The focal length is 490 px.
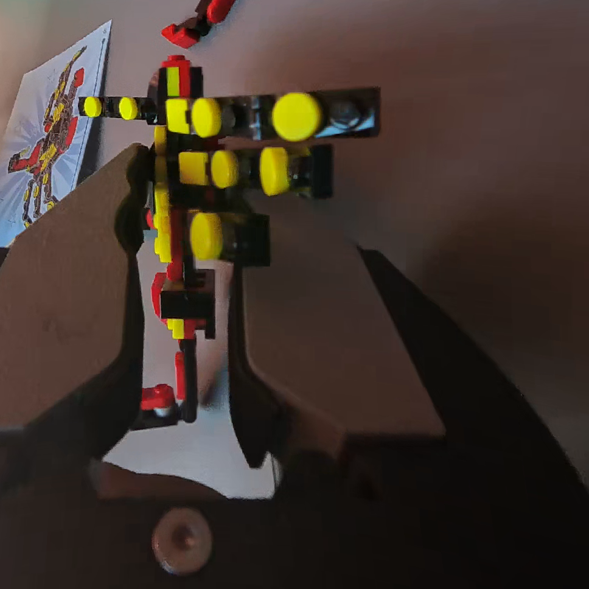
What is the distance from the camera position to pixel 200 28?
17.9 cm

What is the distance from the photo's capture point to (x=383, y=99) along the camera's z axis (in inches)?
5.53

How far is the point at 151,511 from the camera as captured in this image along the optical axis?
56mm

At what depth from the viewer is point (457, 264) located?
0.129m

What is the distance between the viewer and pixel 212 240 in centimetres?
8.5

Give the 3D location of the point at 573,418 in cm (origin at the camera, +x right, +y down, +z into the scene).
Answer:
(5.2, 2.1, 11.7)

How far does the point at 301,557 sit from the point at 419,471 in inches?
0.80

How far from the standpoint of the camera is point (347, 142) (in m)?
0.146

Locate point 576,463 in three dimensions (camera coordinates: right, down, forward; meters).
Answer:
(0.051, 0.030, 0.116)

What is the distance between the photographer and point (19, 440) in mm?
62

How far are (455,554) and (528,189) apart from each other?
8.6 centimetres

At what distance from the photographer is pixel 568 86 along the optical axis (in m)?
0.117

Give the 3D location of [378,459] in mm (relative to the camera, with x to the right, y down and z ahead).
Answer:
(9, 19, 70)

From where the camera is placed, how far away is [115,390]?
0.231ft
